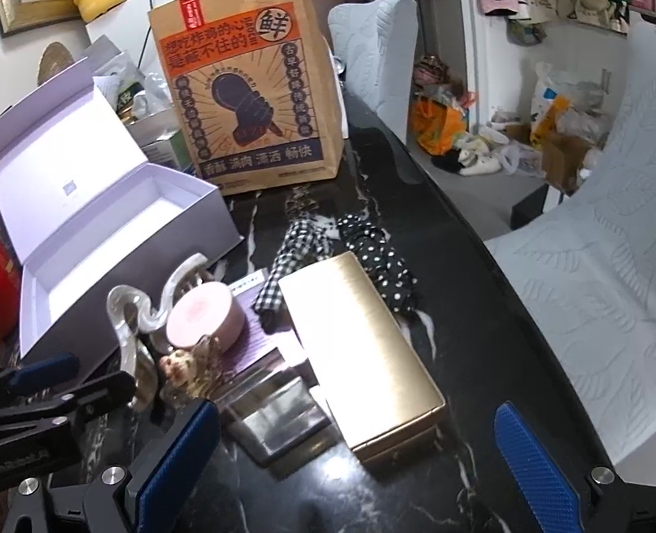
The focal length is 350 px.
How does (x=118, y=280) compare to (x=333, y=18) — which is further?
(x=333, y=18)

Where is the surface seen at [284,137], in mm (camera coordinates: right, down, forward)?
(-45, -130, 331)

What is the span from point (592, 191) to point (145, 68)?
1243 mm

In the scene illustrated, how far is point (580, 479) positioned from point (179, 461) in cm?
10.3

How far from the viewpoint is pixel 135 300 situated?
22.9 centimetres

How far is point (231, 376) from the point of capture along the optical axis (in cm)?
18.5

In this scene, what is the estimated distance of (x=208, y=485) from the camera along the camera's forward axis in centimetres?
15.5

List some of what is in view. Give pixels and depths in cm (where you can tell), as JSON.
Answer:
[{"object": "dark glass bottle", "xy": [281, 411]}, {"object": "gold box", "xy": [365, 349], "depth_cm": 15.3}]

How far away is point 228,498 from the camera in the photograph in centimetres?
14.8

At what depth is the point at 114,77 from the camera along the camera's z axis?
502 millimetres

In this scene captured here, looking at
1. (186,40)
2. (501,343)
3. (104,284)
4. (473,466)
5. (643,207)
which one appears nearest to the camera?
(473,466)

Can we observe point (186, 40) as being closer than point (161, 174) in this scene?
Yes

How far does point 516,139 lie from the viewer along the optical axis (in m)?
1.758

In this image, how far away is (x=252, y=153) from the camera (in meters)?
0.347

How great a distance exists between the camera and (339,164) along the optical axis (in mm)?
384

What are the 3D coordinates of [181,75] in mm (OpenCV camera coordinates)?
(-150, -194, 291)

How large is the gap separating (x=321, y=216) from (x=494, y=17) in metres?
1.892

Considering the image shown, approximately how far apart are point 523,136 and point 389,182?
1.910m
